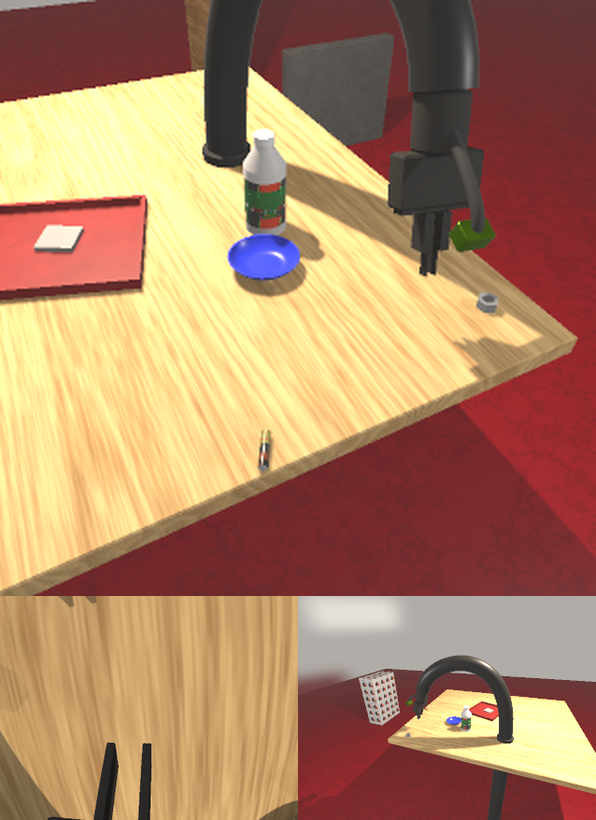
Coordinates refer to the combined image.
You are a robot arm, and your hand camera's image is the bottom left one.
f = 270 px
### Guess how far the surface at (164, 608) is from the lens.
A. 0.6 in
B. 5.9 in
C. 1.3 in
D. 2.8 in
B. 5.9 in

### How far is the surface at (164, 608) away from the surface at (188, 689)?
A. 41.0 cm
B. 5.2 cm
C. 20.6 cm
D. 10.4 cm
B. 5.2 cm

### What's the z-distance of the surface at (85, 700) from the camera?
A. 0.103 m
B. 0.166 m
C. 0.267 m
B. 0.166 m

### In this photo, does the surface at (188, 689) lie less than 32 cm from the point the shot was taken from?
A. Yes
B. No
A. Yes

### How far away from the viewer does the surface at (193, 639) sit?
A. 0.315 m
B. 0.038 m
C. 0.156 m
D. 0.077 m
C. 0.156 m

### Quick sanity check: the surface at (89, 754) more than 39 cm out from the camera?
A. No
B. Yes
A. No

